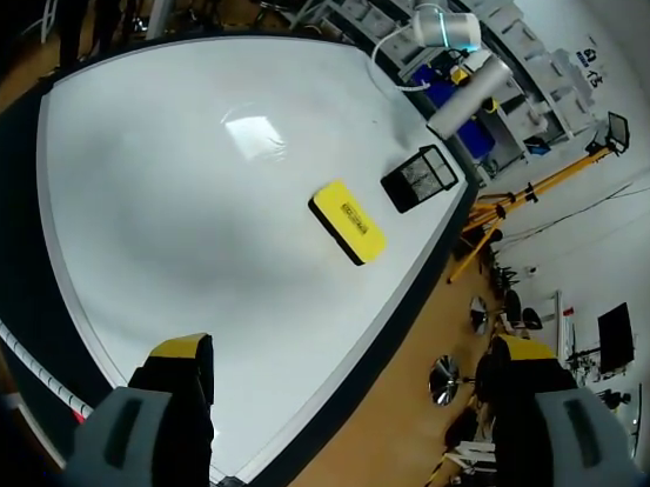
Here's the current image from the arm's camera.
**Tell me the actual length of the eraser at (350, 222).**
11.3 cm.

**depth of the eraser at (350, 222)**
31.2 cm.

